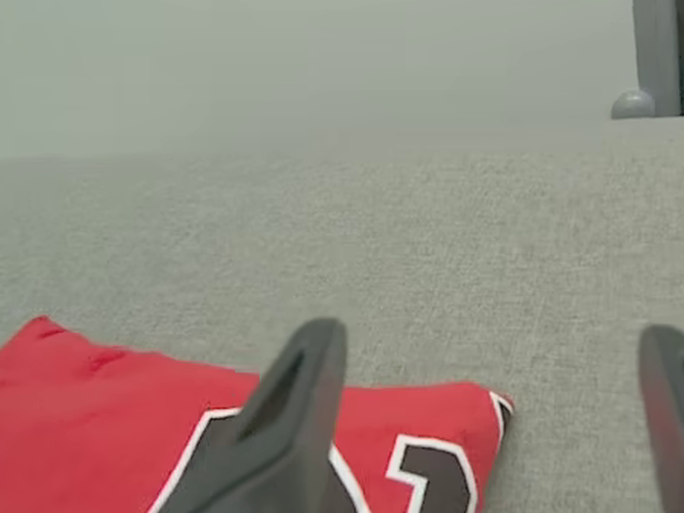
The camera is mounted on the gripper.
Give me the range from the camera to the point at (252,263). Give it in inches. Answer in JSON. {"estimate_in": 13.2}
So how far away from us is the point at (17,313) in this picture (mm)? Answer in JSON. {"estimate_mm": 362}
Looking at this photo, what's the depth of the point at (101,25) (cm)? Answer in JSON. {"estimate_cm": 86.4}
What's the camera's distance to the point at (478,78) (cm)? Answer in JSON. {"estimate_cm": 70.2}
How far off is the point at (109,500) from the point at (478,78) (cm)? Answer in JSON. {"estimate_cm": 58.9}
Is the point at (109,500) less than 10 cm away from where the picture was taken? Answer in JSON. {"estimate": false}
